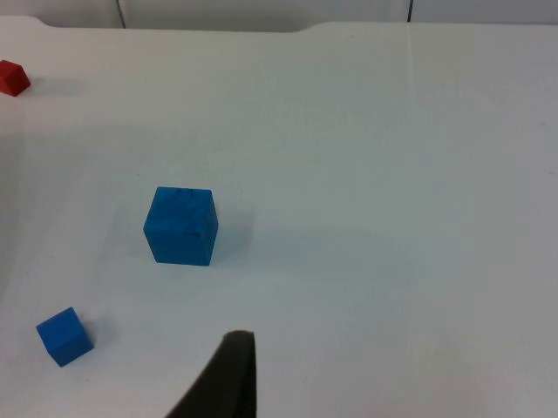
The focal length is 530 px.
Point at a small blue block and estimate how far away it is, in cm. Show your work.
Location: (64, 336)
Endpoints: (53, 317), (76, 358)
Size in pixels = sqrt((76 - 53)^2 + (358 - 317)^2) = 47 px
Physical size: about 3.7 cm
Distance from the camera = focal length * physical size / size in pixels = 530 * 3.7 / 47 = 41.7 cm
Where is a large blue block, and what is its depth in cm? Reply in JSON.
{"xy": [180, 226], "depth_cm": 43.8}
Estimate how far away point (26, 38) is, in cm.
72.9
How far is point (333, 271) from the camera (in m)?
0.463
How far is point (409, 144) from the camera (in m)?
0.562
